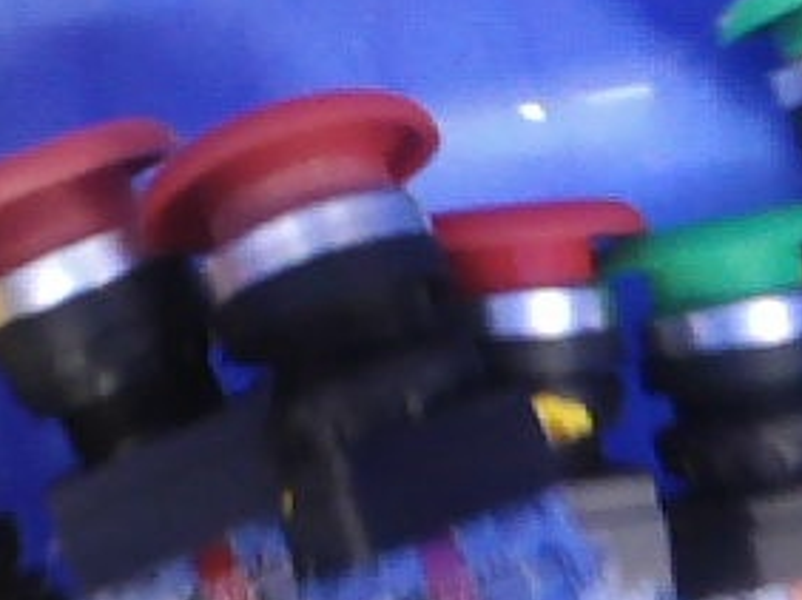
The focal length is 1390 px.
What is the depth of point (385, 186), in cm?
17.1
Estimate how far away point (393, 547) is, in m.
0.159
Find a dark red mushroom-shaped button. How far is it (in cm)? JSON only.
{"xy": [58, 191], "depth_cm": 17.4}
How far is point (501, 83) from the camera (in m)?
0.219
